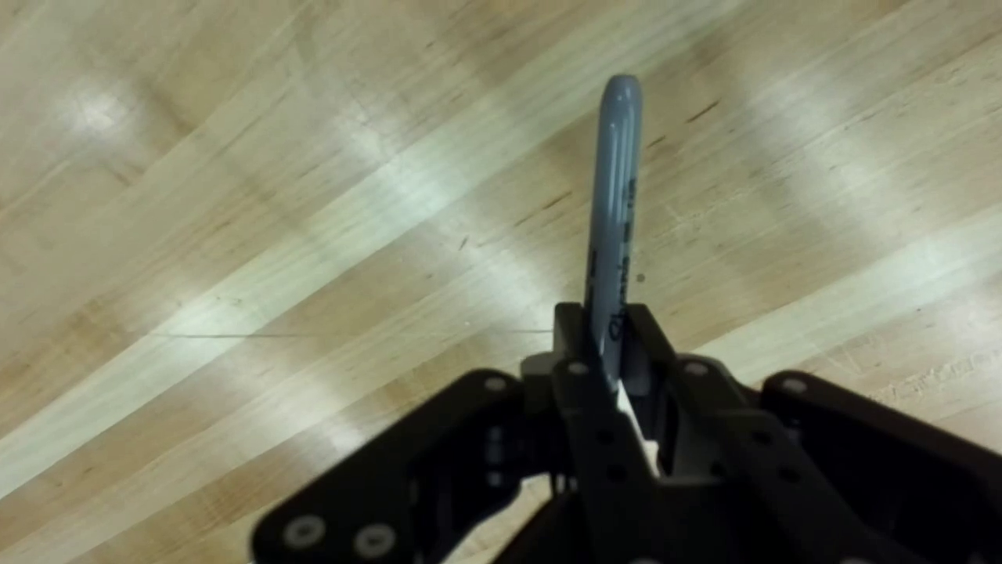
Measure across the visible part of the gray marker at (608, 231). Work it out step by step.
Real span ≈ 1.1 cm
Opposite edges: (590, 230), (632, 233)
Apparent span = √((632 − 590)² + (233 − 230)²) = 42 px
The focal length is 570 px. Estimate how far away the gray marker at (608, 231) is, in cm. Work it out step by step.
Distance from the camera = focal length × real span ÷ apparent span = 570 × 1.1 ÷ 42 = 14.9 cm
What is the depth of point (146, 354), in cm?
25.7
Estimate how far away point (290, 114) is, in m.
0.21
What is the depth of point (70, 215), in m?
0.24
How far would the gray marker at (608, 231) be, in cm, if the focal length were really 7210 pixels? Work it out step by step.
Distance from the camera = focal length × real span ÷ apparent span = 7210 × 1.1 ÷ 42 = 188.8 cm
